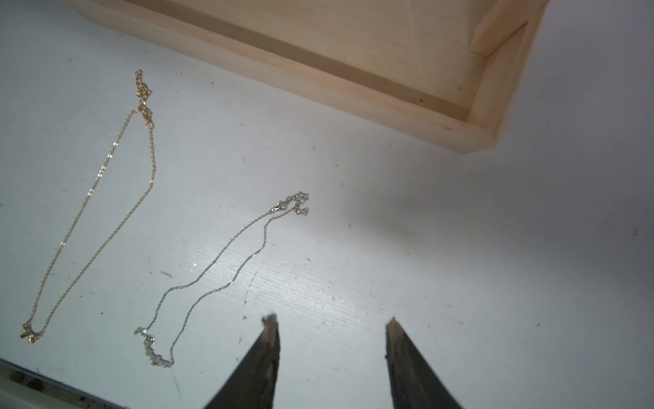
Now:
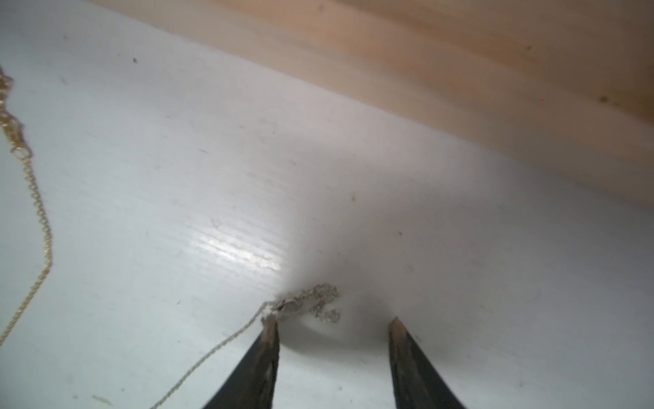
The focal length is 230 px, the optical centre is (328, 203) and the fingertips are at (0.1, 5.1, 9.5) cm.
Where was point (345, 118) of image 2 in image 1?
[309, 111]
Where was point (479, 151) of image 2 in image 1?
[372, 124]
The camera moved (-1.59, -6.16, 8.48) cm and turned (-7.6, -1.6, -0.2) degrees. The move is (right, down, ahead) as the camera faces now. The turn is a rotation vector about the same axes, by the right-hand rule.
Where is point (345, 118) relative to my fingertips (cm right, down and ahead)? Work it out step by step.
In image 1: (309, 111)
Lens distortion: small, but non-square pixels can throw off triangulation
Depth by eye ≈ 8.0 cm
Right of the camera ≈ 0.6 cm
Down from the camera ≈ -2.7 cm
Offset = (right, down, depth) - fingertips = (0.6, -2.7, 8.0) - (0.1, 5.1, 9.5) = (0.5, -7.8, -1.5) cm
Would the fingertips close on that exact spot? no
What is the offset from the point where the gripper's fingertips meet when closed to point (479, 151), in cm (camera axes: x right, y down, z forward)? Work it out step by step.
In image 1: (372, 124)
Lens distortion: small
Corrected for the turn = (372, 124) rotated by (7.6, 1.6, 0.2) degrees = (382, 88)
Shift in x = 382 - 479 = -97 px
Pixels from centre = 382 - 328 = 54 px
Depth = (focal length * move right - pixels from centre * move ahead) / shift = (230 * (-1.59) - 54 * 8.48) / (-97) = (-365.7 - 457.92) / (-97) = -823.62 / (-97) = 8.5 cm
Right of the camera = (x - centre x) * depth / focal length = (479 - 328) * 8.5 / 230 = 5.6 cm
Down from the camera = (y - centre y) * depth / focal length = (151 - 203) * 8.5 / 230 = -1.9 cm
Offset = (right, down, depth) - fingertips = (5.6, -1.9, 8.5) - (0.1, 5.1, 9.5) = (5.5, -7.0, -1.0) cm
Would the fingertips close on that exact spot? no
